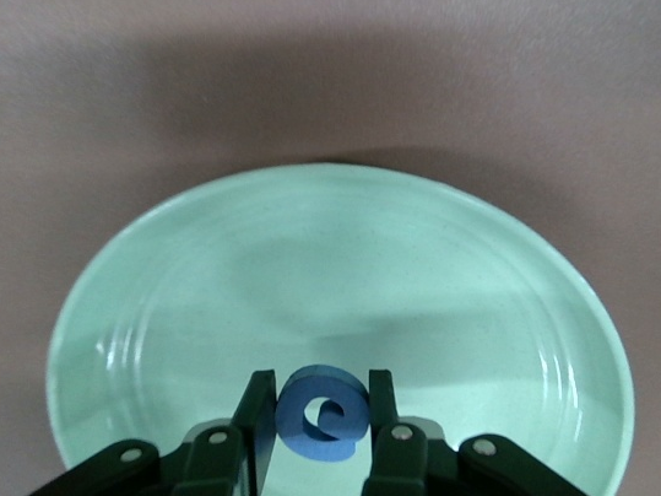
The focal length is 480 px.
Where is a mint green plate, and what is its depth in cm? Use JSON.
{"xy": [358, 269], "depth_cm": 15.9}
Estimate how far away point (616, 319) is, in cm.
16.6
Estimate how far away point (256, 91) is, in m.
0.147
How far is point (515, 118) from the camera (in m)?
0.144
